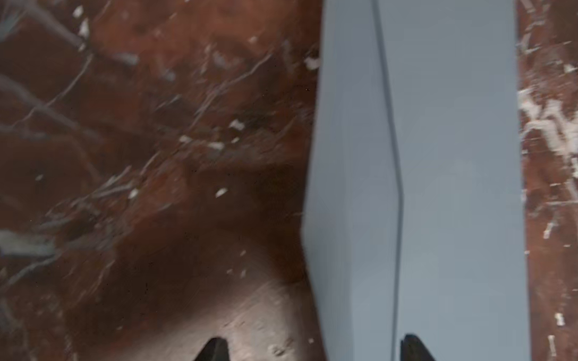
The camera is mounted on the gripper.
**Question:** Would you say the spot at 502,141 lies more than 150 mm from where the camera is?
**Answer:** yes

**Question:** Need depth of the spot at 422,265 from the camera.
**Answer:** 175 mm

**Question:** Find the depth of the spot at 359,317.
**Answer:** 165 mm

